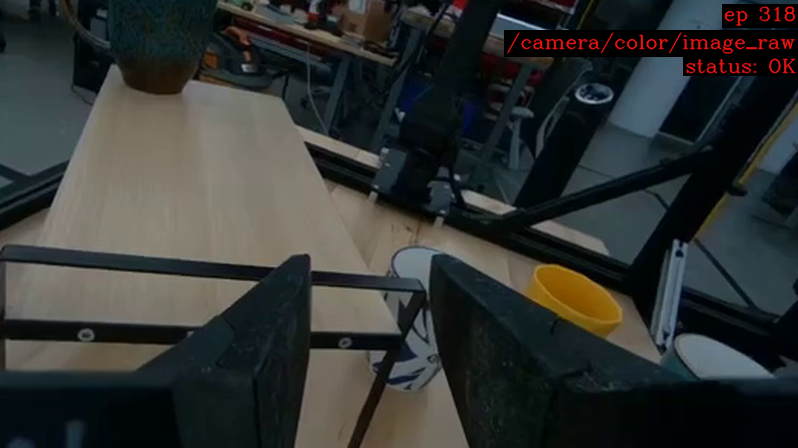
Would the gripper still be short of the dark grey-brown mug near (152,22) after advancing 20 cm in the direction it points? yes
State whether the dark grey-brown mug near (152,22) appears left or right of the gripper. left
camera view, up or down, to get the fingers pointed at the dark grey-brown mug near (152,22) up
